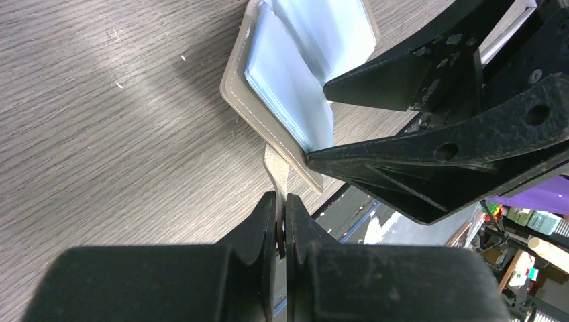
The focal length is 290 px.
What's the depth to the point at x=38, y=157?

about 12.5 centimetres

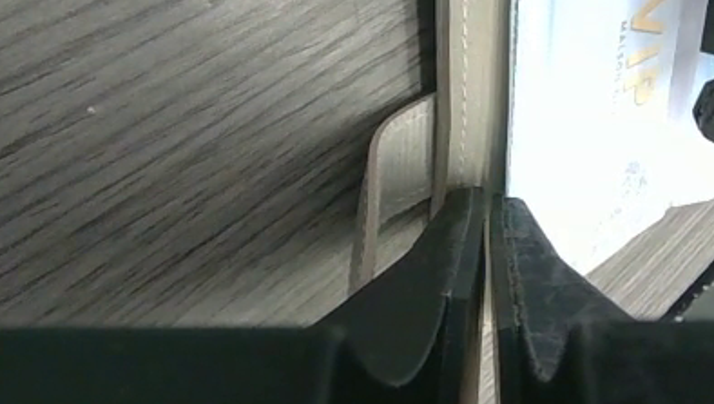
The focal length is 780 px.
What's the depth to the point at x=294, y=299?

about 13.9 centimetres

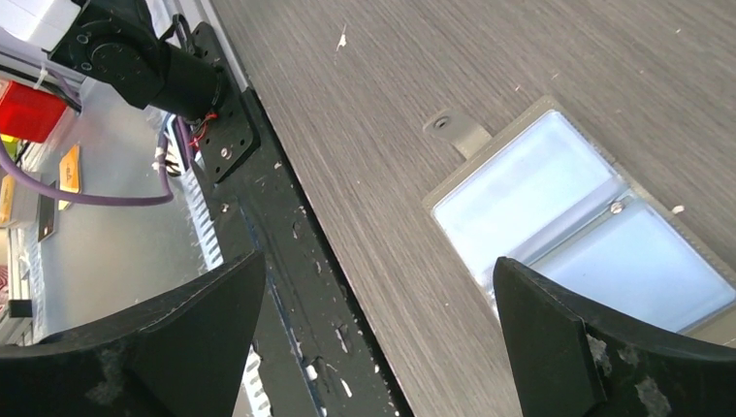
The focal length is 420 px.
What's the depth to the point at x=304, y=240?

about 34.4 centimetres

